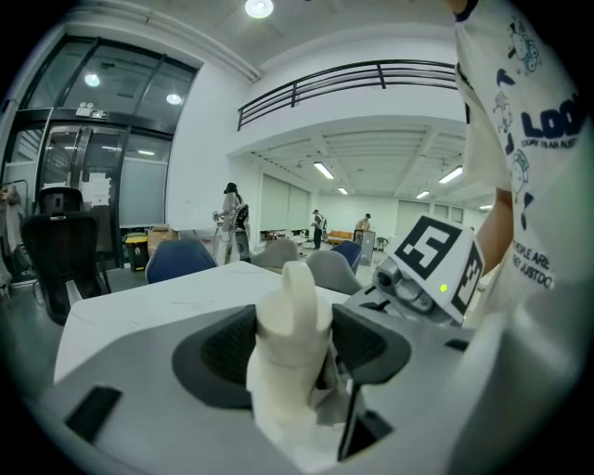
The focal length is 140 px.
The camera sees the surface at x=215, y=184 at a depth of 2.73 metres.
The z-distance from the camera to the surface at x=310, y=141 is 2.57 metres.
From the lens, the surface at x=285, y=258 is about 1.20 metres away.
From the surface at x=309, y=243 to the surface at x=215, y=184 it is 3.85 metres.
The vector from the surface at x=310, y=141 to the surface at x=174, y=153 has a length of 2.68 metres.
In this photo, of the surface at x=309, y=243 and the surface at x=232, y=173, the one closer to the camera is the surface at x=232, y=173.
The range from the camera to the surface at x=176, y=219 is 2.16 metres.
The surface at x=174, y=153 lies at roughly 1.88 metres from the camera.
